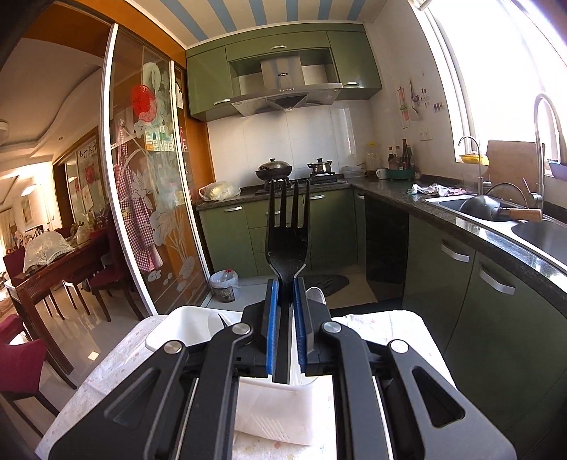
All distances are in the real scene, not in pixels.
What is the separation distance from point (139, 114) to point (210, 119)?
1.076 metres

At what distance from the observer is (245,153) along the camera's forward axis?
212.2 centimetres

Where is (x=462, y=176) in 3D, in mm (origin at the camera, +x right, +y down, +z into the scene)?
(1075, -344, 931)

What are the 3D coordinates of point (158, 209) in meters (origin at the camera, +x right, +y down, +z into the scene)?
(-0.797, -0.159, 1.248)

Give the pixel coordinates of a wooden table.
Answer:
[60,272]

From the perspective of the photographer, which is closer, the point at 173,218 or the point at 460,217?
the point at 460,217

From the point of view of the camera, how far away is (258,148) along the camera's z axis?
210.3 centimetres

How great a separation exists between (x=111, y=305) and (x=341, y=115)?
3.198 metres

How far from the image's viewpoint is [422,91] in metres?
1.053

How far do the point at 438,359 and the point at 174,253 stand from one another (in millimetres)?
1522

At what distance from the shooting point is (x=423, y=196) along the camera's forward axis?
2.759ft

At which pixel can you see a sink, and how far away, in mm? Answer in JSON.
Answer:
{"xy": [457, 206], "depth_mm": 660}

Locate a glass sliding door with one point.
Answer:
(152, 198)

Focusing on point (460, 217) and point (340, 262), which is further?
point (340, 262)

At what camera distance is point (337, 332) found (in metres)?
0.076

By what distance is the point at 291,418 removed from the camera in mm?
117

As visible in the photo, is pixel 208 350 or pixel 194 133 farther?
pixel 194 133

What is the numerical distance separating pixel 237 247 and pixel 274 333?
1802 mm

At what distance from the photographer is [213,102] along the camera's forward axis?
5.345ft

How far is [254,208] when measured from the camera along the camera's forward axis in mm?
1721
